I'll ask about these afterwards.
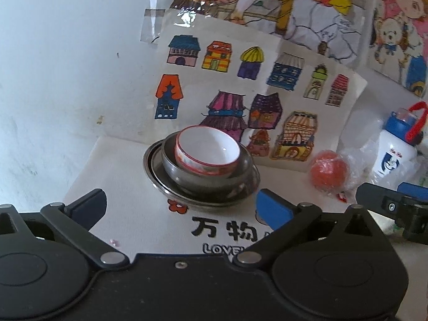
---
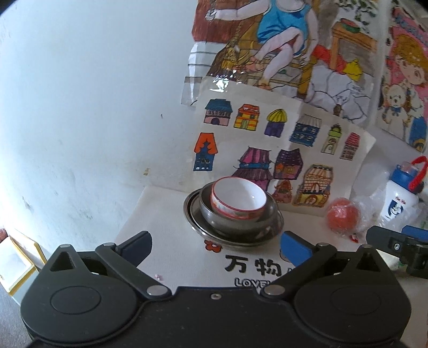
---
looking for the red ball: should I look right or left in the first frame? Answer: Right.
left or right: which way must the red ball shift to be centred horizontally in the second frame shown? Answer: Left.
